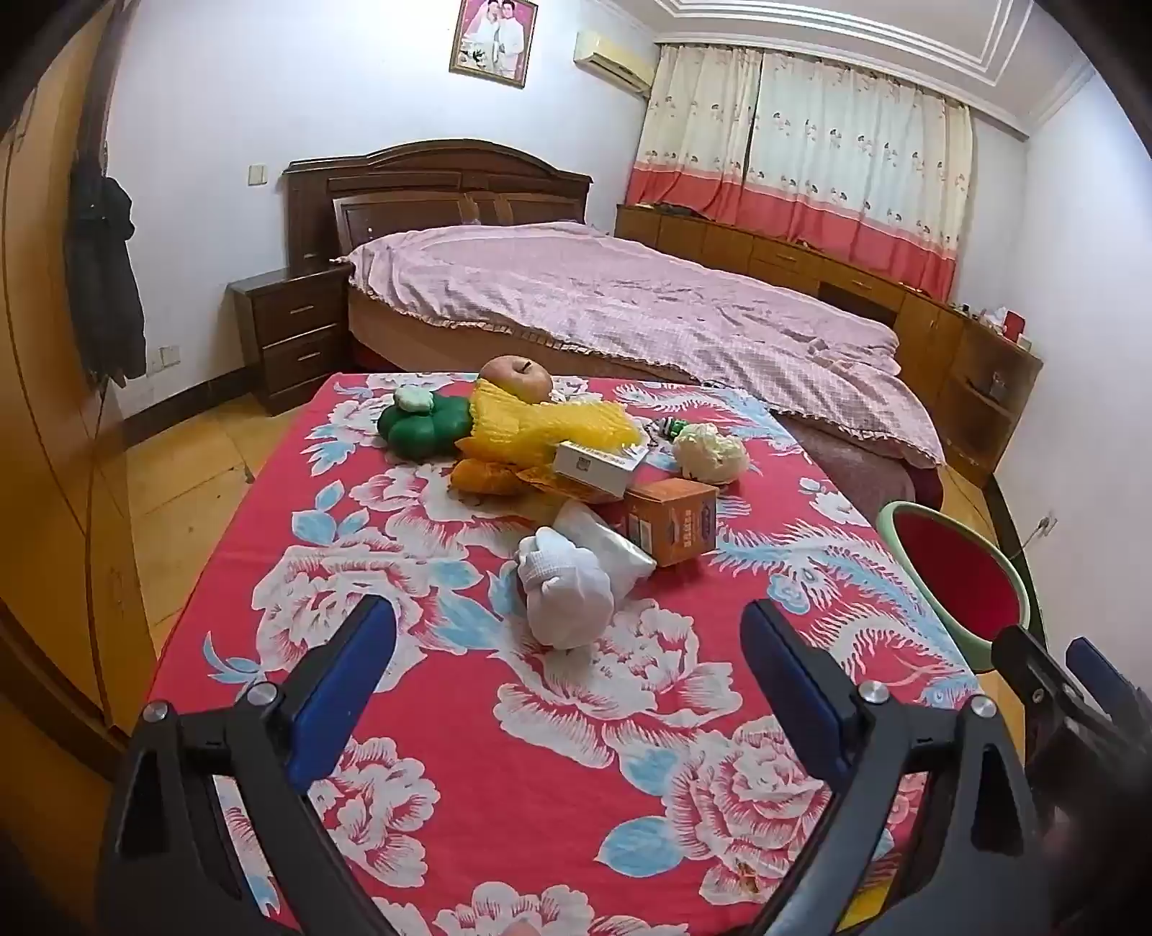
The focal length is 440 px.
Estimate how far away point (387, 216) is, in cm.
162.1
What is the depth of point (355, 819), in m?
0.138
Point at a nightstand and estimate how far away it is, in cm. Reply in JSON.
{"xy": [296, 332], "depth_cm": 135.2}
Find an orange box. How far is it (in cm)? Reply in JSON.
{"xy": [674, 519], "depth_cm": 26.9}
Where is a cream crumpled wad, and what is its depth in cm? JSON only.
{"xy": [710, 451], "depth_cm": 36.0}
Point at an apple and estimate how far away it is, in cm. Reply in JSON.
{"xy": [517, 379], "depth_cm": 39.3}
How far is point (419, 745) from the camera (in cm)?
17.8
